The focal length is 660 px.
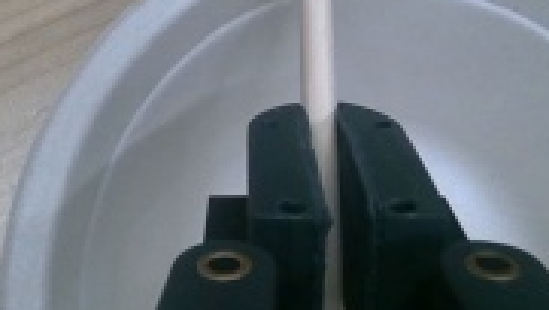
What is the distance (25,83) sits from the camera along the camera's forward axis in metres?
0.152

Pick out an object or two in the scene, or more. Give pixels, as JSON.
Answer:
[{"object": "white bowl", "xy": [65, 171]}]

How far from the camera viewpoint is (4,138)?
14.7 cm

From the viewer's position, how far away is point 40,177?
0.101 metres

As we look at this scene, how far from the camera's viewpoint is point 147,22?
0.374ft

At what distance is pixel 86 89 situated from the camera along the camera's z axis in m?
0.107

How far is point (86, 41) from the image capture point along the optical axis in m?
0.159
